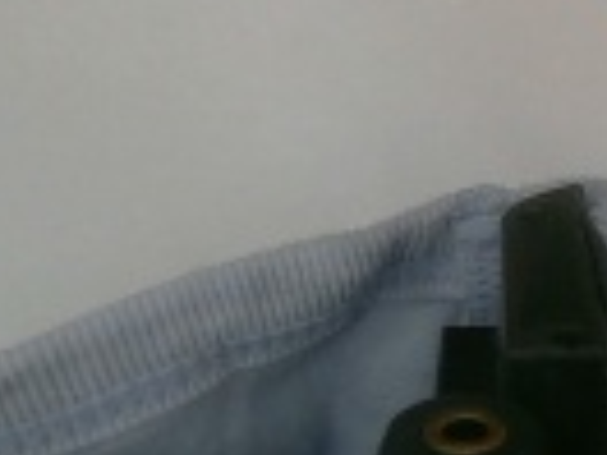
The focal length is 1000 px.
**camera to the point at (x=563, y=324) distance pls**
82 millimetres

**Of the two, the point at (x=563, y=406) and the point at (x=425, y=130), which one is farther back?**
The point at (x=425, y=130)

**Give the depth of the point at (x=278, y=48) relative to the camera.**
281 millimetres

